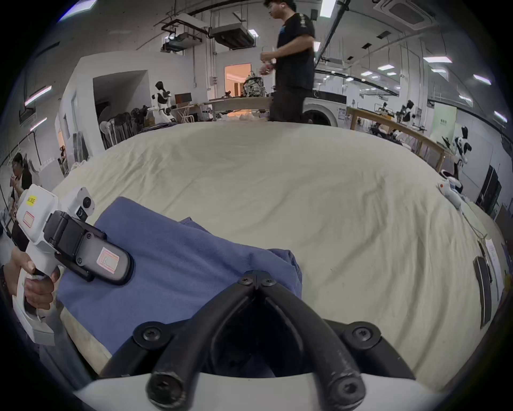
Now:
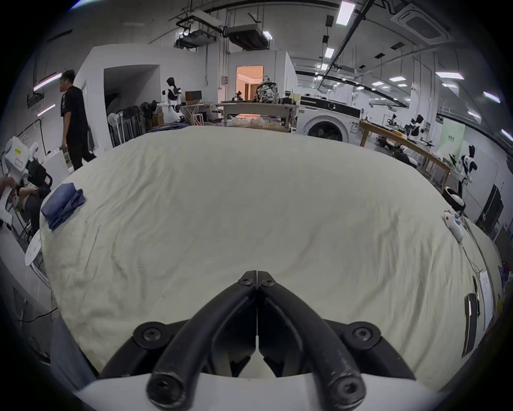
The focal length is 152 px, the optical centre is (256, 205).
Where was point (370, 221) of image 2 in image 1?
[353, 183]
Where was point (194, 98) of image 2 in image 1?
[184, 100]
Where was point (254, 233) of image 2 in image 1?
[228, 194]
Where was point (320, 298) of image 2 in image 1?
[296, 249]
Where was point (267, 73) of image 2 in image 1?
[254, 69]
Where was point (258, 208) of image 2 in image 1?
[234, 176]
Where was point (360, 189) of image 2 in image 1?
[343, 159]
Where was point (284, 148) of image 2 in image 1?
[268, 132]
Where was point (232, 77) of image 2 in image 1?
[220, 77]
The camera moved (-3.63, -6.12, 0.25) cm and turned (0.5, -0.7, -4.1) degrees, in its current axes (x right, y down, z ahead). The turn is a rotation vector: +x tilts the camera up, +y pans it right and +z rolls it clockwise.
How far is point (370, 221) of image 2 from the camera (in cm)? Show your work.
In image 1: (353, 183)
Lens distortion: too large to triangulate
Estimated depth ~ 25.5 cm
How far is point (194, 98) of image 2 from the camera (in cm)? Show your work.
In image 1: (184, 100)
Lens distortion: too large to triangulate
Estimated depth ~ 413.0 cm
